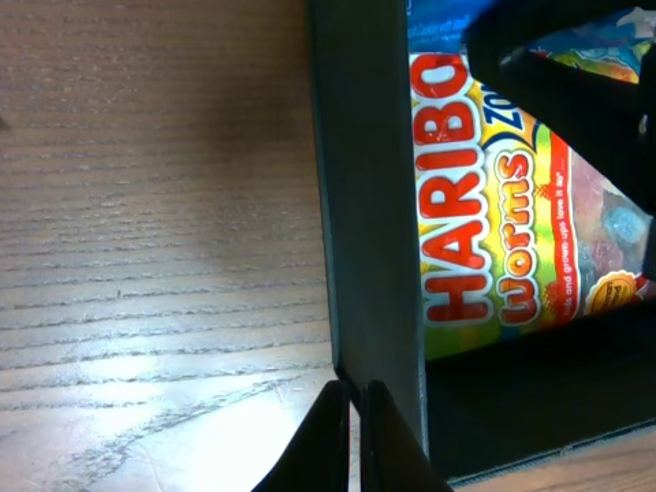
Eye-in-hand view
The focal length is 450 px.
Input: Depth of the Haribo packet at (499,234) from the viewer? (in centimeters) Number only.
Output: 16.2
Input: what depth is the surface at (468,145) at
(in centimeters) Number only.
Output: 15.7
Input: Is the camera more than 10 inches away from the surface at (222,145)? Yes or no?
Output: no
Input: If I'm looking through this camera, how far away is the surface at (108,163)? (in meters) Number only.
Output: 0.156
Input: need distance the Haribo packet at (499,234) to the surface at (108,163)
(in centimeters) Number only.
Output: 14.1
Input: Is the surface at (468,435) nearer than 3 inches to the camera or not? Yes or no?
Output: no
